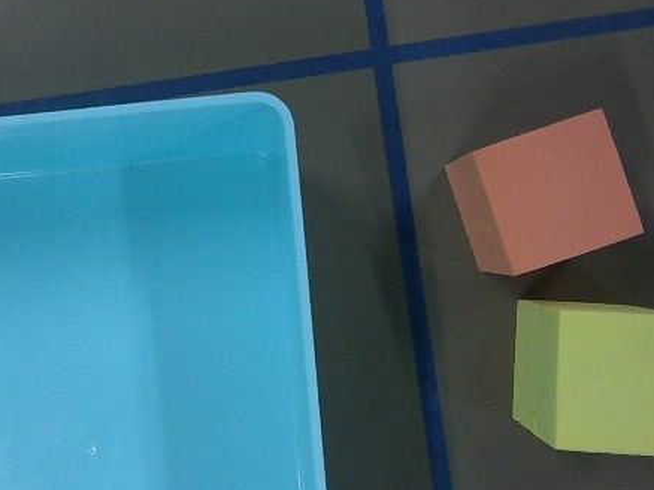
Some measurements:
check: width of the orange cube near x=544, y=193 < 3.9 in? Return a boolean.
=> true
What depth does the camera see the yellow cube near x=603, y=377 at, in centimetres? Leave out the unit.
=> 31.5
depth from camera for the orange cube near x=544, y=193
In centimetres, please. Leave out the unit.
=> 31.7
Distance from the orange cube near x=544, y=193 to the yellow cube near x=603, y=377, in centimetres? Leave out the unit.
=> 8.8
